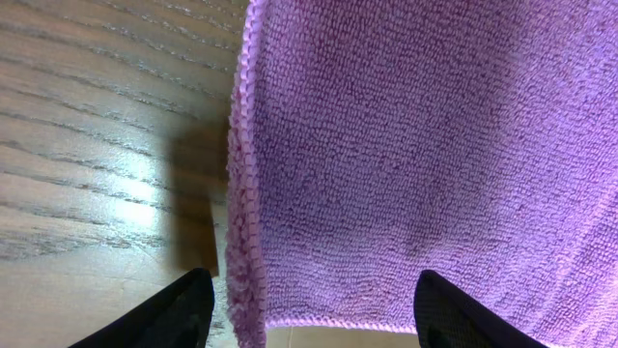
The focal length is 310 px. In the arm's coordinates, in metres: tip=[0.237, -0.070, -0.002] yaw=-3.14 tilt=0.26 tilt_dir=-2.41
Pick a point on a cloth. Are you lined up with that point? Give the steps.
Cloth: pixel (423, 119)
Where the gripper would land: (304, 273)
Offset right in the picture ≈ 0.035 m
Offset up in the picture ≈ 0.049 m
Picture right, in the arm's axes = (cos(yaw), sin(yaw)) = (cos(-3.14), sin(-3.14)) = (-1.000, -0.002)
Picture up, in the arm's axes = (-sin(yaw), cos(yaw)) = (0.002, -1.000)
Move = offset right * picture right + offset up * picture up = 0.035 * (-1.000, -0.002) + 0.049 * (0.002, -1.000) = (-0.035, -0.049) m
Target = tip + move = (0.237, -0.070) + (-0.035, -0.049) = (0.202, -0.119) m
Distance to move = sqrt((-0.035)^2 + (-0.049)^2) = 0.060 m
Lined up (within 0.02 m)? 0.060 >= 0.02, so no
